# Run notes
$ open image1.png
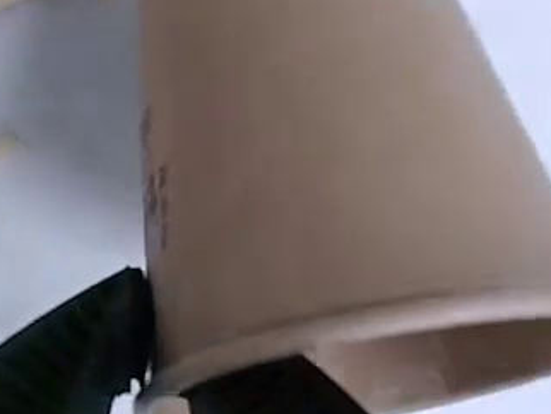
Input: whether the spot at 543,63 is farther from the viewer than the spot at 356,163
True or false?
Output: True
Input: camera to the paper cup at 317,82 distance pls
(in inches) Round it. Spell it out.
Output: Four inches
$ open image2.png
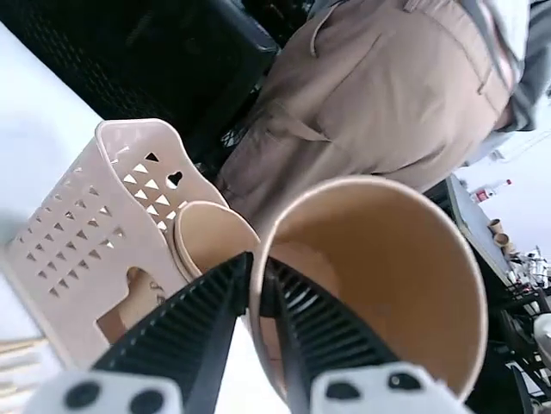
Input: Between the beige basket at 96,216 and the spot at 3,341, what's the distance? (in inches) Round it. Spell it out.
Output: Five inches
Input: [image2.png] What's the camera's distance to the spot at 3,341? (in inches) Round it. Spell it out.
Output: Eleven inches
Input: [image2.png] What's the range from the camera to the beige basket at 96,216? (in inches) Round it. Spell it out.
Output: Ten inches
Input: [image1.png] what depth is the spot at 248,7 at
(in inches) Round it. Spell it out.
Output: Five inches
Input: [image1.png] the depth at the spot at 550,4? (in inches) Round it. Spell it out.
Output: Seven inches
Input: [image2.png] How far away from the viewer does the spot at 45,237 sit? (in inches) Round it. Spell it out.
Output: Eleven inches
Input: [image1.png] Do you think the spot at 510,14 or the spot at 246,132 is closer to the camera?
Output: The spot at 246,132
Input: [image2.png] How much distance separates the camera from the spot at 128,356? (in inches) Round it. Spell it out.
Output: Three inches
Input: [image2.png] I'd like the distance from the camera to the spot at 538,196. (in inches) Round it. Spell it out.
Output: Ninety-four inches
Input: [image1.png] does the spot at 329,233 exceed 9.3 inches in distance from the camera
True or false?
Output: False
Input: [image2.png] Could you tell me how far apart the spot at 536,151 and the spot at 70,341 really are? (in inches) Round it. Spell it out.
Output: One hundred three inches
